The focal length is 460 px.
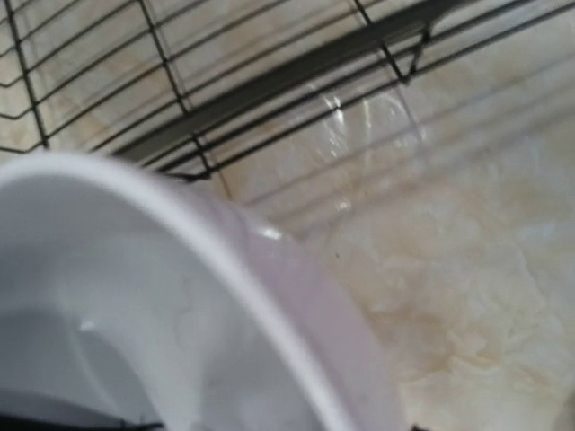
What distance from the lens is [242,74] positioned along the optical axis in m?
0.276

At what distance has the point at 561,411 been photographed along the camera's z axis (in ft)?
0.768

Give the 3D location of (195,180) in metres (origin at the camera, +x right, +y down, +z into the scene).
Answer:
(-0.055, -0.022, 0.282)

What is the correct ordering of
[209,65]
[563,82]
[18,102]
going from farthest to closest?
[18,102] → [209,65] → [563,82]

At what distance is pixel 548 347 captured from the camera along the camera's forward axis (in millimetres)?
237

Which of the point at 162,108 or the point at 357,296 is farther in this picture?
the point at 162,108

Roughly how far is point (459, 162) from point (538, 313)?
9.8 cm

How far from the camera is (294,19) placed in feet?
0.881

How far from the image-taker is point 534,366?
0.782ft

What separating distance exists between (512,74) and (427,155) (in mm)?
70

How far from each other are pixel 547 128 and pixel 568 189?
0.036 m

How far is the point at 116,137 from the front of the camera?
0.968 feet

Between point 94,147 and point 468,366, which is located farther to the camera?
point 94,147

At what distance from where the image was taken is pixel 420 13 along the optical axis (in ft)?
0.364

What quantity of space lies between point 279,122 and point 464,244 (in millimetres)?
129

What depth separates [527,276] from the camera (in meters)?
0.240

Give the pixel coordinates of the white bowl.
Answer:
(180,296)

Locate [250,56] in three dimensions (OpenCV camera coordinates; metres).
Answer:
(-0.020, -0.099, 0.275)
